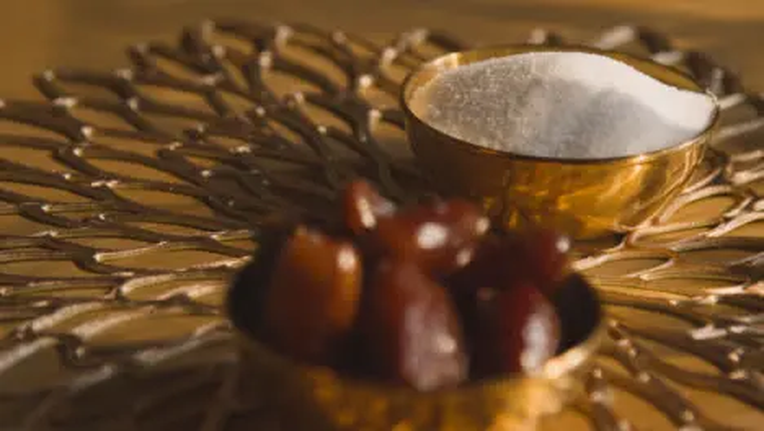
Tell me which of the white powder in bowl and the brown date at (x=312, y=296) sits nearer to the lens.
the brown date

What's the actual width across the brown date at (x=312, y=296) in mm? A rough figure will do.
21mm

Figure out the length of the white powder in bowl. [mm] A rough figure will do.
94mm

How long does the bowl rim at (x=542, y=373) measure from end to end in mm? A rough figure will do.
85mm

What depth would a depth sensor at the camera report for the bowl rim at (x=542, y=373) in mm? A rough figure will do.
472mm

